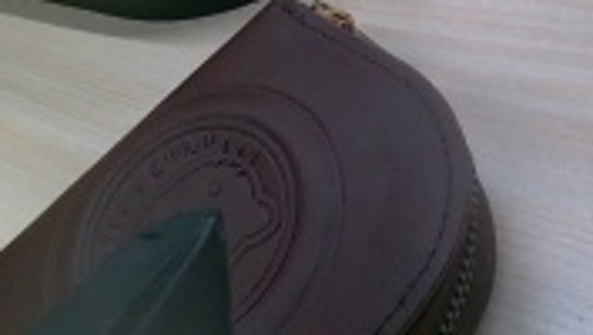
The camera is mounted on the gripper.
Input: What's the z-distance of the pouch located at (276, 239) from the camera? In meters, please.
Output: 0.134 metres
